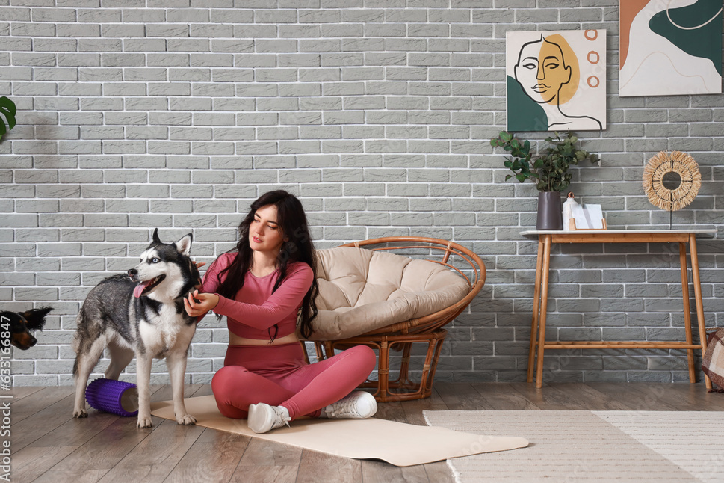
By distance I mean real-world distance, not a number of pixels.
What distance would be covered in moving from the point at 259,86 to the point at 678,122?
7.68 feet

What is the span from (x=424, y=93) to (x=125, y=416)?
2.19m

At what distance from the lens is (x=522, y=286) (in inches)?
123

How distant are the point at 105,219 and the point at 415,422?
2037mm

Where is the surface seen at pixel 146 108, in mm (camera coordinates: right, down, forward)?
(-1193, -733, 3120)

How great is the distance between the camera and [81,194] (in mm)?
3096

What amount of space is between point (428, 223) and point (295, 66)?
1141 millimetres

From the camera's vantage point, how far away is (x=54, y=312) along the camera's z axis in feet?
10.1

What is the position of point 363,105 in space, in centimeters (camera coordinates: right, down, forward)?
(1, -76, 314)

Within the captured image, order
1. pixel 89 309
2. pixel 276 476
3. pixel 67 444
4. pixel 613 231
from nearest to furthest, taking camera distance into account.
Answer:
pixel 276 476 < pixel 67 444 < pixel 89 309 < pixel 613 231

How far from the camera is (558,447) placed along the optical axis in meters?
1.77

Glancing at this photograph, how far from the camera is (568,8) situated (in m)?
3.14

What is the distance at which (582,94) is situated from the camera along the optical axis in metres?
3.13

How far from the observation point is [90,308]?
226cm

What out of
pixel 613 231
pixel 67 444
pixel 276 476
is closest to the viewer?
pixel 276 476

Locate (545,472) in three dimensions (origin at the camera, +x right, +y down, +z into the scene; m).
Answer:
(0.50, 0.63, 1.55)

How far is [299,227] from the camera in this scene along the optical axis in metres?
2.23

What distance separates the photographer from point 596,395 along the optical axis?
2.67m

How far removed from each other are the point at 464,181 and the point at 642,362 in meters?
1.39

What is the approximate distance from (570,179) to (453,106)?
0.75 m

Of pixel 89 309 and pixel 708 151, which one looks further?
pixel 708 151

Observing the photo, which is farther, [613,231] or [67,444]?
[613,231]

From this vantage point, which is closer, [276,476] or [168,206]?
[276,476]
